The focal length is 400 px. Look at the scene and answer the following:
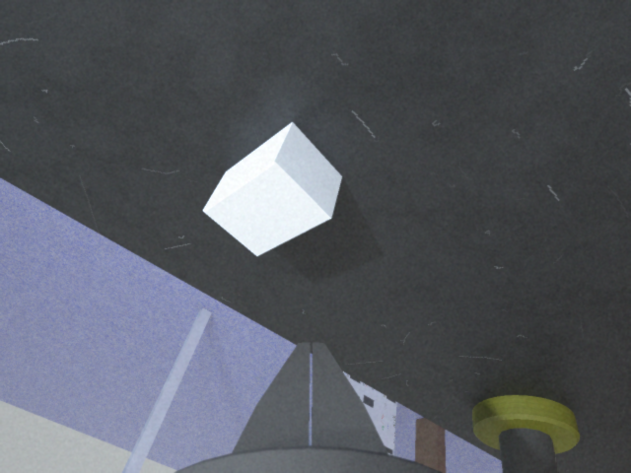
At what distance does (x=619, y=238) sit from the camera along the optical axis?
225 millimetres

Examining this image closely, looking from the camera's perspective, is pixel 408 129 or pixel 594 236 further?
pixel 594 236

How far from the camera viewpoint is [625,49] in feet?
0.530

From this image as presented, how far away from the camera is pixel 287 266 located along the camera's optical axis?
11.86 inches

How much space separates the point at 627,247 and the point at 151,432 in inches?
57.24

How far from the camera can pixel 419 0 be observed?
16.4 cm

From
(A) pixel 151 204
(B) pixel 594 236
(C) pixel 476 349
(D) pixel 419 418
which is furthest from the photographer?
(D) pixel 419 418

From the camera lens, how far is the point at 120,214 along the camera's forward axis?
29.7cm

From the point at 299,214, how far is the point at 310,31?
0.085 m

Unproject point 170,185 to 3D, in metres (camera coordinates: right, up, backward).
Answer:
(-0.096, 0.033, -0.266)

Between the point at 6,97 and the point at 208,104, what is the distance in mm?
130

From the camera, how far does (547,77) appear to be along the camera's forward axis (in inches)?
6.86

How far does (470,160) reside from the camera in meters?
0.209

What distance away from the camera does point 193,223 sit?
11.33 inches

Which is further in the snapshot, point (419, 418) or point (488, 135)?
point (419, 418)

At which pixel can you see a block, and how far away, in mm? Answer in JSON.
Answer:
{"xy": [275, 192], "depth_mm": 201}

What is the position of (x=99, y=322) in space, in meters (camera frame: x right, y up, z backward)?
(-1.046, -0.417, -1.951)

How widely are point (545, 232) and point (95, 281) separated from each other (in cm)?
180.0
